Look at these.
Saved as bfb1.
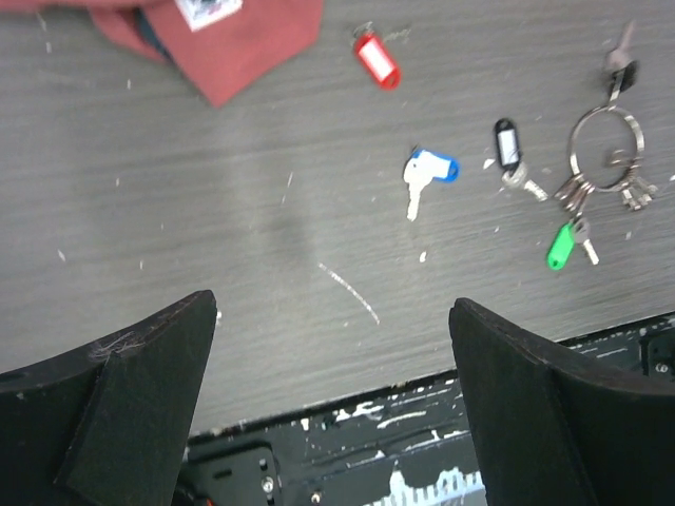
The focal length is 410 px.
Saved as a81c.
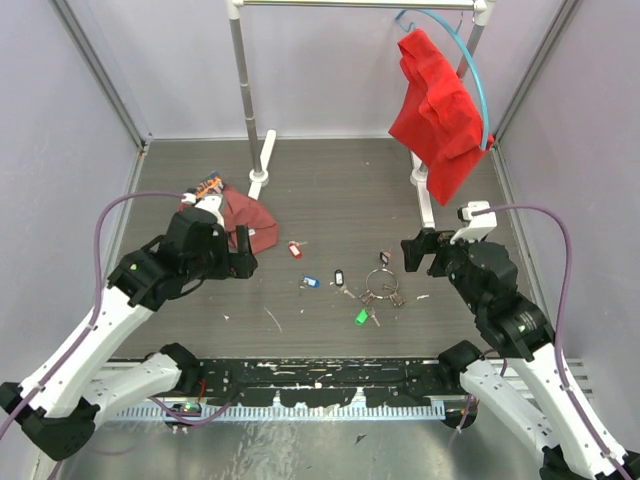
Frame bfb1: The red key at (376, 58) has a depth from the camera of thirty-four centimetres.
